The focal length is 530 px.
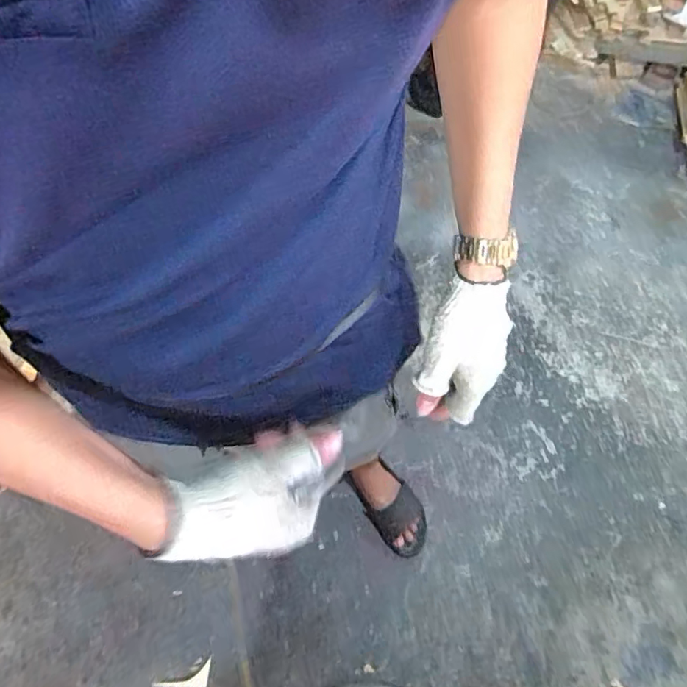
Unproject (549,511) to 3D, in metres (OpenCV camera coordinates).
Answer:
(0.449, 0.361, 1.203)

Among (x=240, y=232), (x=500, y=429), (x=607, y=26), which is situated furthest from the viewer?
(x=607, y=26)

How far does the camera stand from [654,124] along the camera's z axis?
5.283 feet

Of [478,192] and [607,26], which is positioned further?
[607,26]

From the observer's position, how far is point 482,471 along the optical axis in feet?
4.091

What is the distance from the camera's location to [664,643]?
1.084m

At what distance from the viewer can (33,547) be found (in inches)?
45.61

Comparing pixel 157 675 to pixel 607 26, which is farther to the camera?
pixel 607 26

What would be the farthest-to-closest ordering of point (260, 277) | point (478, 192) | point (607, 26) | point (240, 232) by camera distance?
point (607, 26) → point (478, 192) → point (260, 277) → point (240, 232)

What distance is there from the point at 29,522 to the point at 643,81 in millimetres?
2126

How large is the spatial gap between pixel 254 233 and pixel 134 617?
113.0 cm

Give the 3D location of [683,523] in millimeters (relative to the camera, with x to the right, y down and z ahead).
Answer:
(717, 372, 1166)

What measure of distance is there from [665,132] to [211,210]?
1810mm

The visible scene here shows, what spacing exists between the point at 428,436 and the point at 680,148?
115.9 centimetres

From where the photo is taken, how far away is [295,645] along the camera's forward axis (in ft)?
3.655

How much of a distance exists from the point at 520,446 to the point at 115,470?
3.553 ft

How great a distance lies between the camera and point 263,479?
1.263 ft

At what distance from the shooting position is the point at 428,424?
4.218ft

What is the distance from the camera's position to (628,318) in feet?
4.479

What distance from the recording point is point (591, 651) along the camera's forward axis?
1097mm

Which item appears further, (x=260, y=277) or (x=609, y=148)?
(x=609, y=148)

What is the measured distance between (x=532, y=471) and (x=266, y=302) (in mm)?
1074

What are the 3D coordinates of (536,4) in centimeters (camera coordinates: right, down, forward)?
(13.2, -23.3, 34.3)
